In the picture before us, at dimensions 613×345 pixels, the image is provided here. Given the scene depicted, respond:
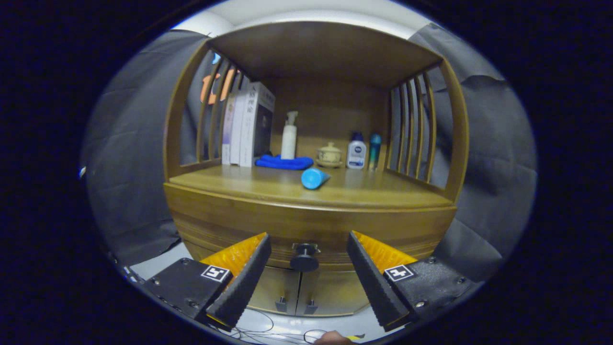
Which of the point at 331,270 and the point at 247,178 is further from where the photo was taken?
the point at 247,178

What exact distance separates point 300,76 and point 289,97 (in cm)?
10.3

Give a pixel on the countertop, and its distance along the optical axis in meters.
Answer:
(239, 184), 0.218 meters

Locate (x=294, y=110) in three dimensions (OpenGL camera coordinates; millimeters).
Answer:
(-55, 250, -482)

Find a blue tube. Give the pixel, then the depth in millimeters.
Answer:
(314,178), 220 millimeters

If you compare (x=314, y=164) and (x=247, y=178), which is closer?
(x=247, y=178)

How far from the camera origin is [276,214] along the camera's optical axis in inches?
7.07

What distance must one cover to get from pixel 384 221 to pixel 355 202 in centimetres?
5.2

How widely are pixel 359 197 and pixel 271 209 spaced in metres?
0.12

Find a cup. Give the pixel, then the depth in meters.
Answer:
[330, 154], 0.439 meters

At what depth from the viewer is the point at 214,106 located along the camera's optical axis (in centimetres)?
29.8

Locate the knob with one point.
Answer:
(304,261)

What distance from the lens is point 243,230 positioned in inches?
7.35

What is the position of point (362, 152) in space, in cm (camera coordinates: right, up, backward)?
(16.8, 8.3, -47.4)

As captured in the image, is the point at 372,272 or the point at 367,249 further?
the point at 367,249

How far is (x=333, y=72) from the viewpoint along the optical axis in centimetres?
38.4

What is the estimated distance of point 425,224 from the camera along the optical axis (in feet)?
0.59

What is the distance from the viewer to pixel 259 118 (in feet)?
1.24

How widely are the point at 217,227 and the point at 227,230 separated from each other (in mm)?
19

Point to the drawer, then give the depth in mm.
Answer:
[306,230], 183 mm

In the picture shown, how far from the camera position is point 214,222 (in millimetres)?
186

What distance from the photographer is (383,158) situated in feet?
1.68

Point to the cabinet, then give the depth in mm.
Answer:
(201, 215), 185 mm
